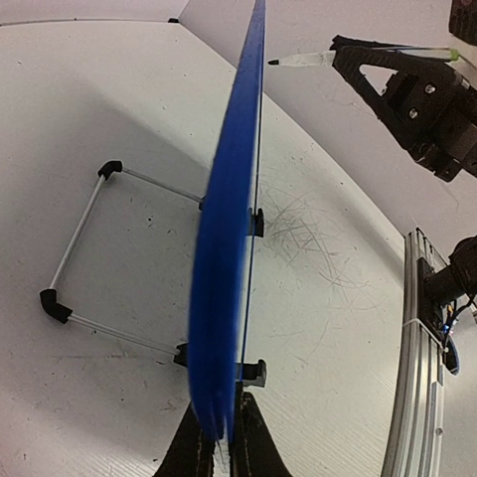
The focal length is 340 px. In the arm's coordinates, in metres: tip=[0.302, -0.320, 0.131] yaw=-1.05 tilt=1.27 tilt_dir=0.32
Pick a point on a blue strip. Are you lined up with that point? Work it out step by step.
Blue strip: pixel (221, 242)
Where the gripper would land if lowered vertically: (112, 440)
Gap right in the image ~ -0.037 m (measured parallel to the ground, though from here the point appears right of the landing spot)
Gap up in the image ~ 0.005 m
Image right, in the arm's axes = (cos(yaw), sin(yaw)) = (cos(-1.05), sin(-1.05)) = (0.498, -0.867)
Image up, in the arm's axes = (-sin(yaw), cos(yaw)) = (0.867, 0.498)
Move = gap right * image right + gap up * image up = -0.037 * (0.498, -0.867) + 0.005 * (0.867, 0.498) = (-0.014, 0.035) m
Goal = tip + move = (0.302, -0.320) + (-0.014, 0.035) = (0.288, -0.285) m
Length of the move = sqrt((-0.014)**2 + 0.035**2) = 0.038 m
Lined up (within 0.02 m)? 0.038 >= 0.02, so no
